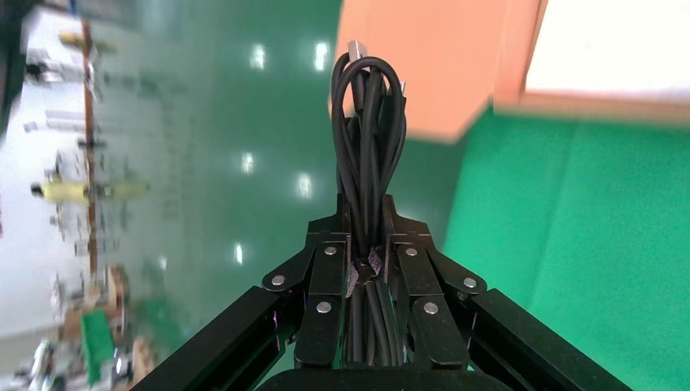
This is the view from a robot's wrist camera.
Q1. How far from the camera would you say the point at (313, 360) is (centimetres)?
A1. 7.8cm

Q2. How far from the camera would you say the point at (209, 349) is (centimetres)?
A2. 8.3cm

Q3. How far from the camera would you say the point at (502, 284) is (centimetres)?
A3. 39.6cm

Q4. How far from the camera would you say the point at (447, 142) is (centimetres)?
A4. 42.7cm

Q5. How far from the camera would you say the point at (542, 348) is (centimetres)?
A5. 8.3cm

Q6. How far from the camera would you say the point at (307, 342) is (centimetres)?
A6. 8.3cm

